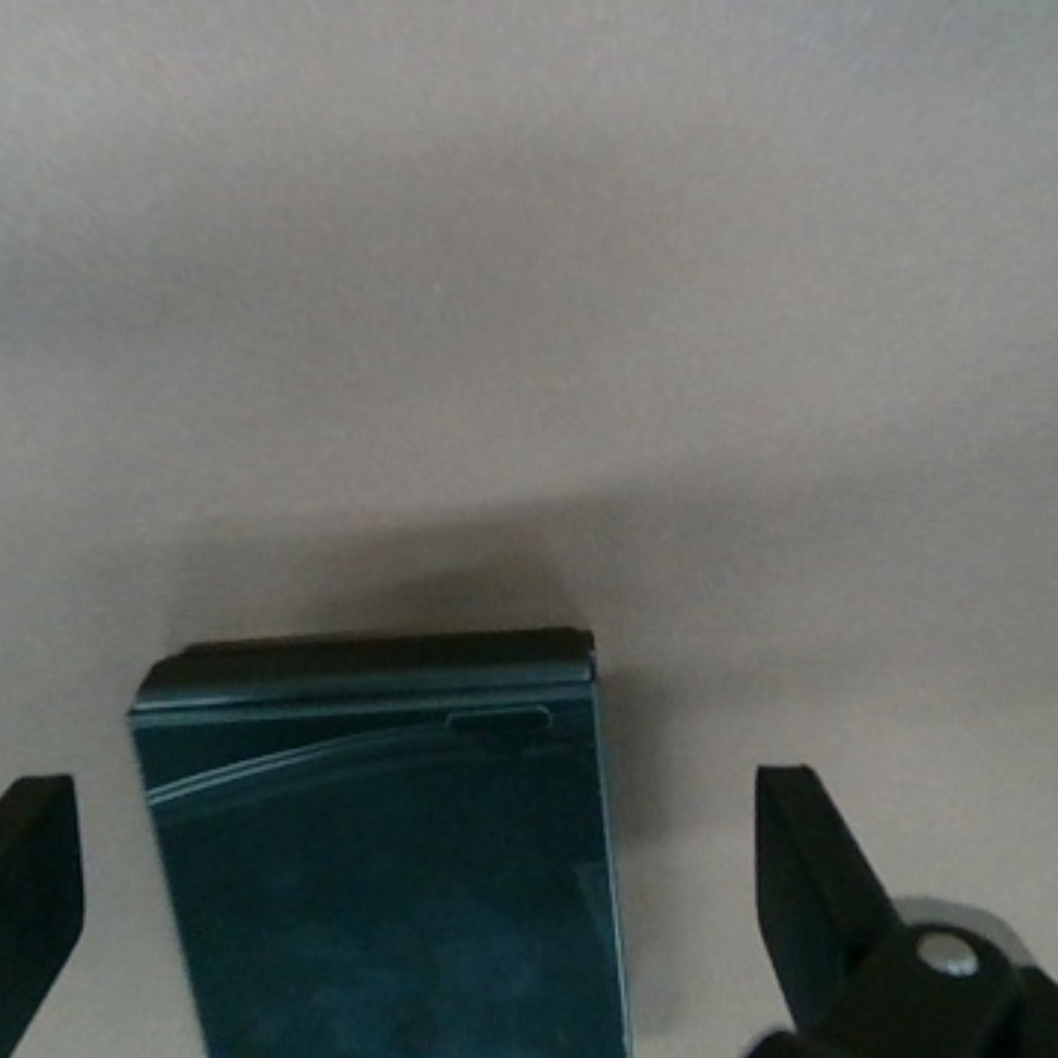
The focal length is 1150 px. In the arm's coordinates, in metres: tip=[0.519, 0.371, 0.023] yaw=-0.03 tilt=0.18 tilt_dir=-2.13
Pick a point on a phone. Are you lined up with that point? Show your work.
Phone: pixel (384, 860)
Where the gripper would land: (422, 773)
Gap right in the image ≈ -0.007 m
Gap up in the image ≈ -0.015 m
Image right, in the arm's axes = (cos(yaw), sin(yaw)) = (cos(-0.03), sin(-0.03)) = (1.000, -0.030)
Image up, in the arm's axes = (-sin(yaw), cos(yaw)) = (0.030, 1.000)
Move = gap right · image right + gap up · image up = -0.007 · (1.000, -0.030) + (-0.015) · (0.030, 1.000) = (-0.007, -0.015) m
New position = tip + move = (0.519, 0.371) + (-0.007, -0.015) = (0.512, 0.356) m
Distance to move = √((-0.007)² + (-0.015)²) = 0.017 m
Lined up (within 0.02 m)? 0.017 < 0.02, so yes
